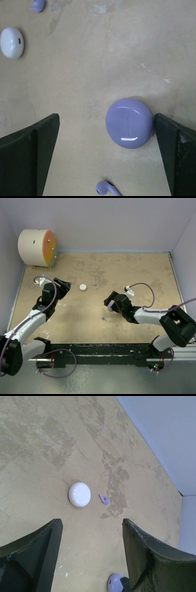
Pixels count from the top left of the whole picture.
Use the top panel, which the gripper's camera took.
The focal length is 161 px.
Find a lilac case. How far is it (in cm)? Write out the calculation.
Location: (130, 123)
Endpoints: (129, 98), (129, 148)
Span in the image = 148 - 98 = 50 px
Real span ~ 4.7 cm
Depth = focal length * real span / span in the image = 161 * 4.7 / 50 = 15.1 cm
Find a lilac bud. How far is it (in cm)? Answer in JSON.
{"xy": [107, 189], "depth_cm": 19.2}
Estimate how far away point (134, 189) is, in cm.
17.7
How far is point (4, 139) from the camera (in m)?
0.086
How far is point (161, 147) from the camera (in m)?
0.132
